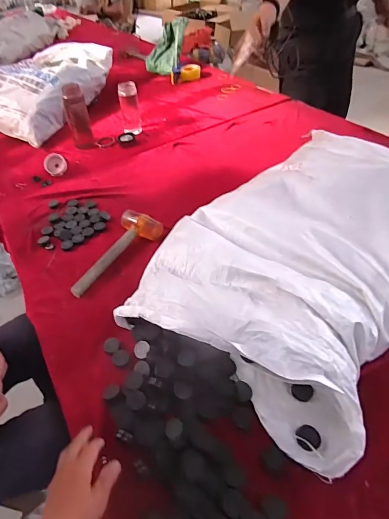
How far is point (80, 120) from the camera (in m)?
1.210
